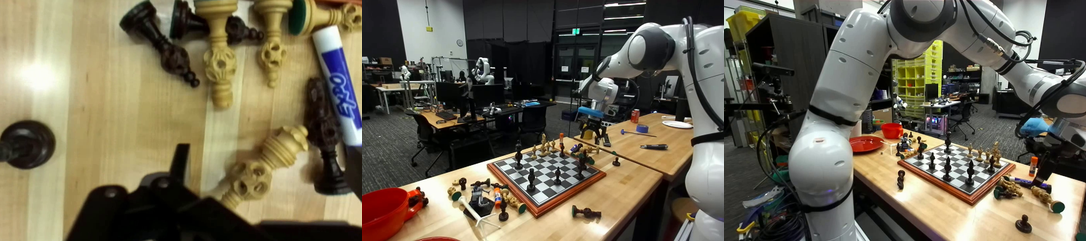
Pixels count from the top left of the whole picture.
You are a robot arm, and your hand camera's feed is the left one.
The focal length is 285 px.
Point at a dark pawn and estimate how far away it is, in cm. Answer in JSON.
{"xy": [31, 145], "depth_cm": 20.1}
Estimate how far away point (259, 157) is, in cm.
21.8
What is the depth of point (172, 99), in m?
0.22
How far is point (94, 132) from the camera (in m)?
0.22
